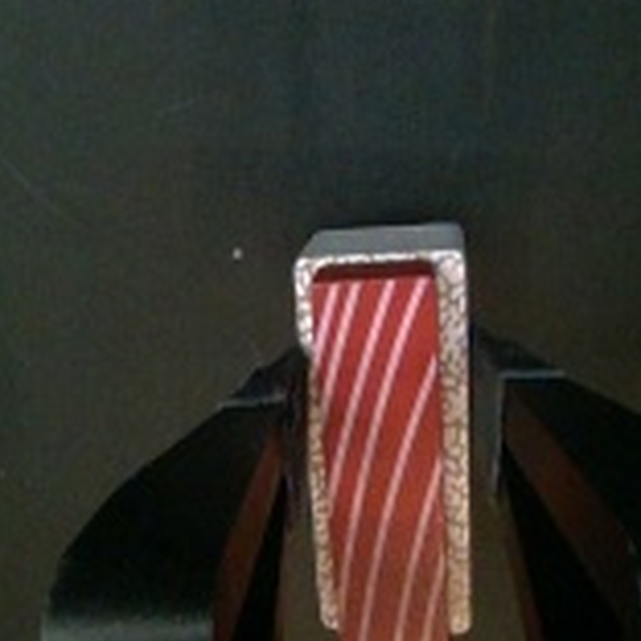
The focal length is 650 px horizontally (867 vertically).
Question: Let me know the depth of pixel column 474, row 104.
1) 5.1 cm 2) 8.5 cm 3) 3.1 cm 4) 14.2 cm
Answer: 4

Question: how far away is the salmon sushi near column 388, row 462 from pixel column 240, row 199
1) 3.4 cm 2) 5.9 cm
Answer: 2

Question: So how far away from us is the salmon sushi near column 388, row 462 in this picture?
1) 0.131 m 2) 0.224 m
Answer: 1

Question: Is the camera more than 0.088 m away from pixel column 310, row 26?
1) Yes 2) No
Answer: 1

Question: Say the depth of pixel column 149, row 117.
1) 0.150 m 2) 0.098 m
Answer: 1

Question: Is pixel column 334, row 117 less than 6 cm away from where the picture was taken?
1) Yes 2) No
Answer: 2

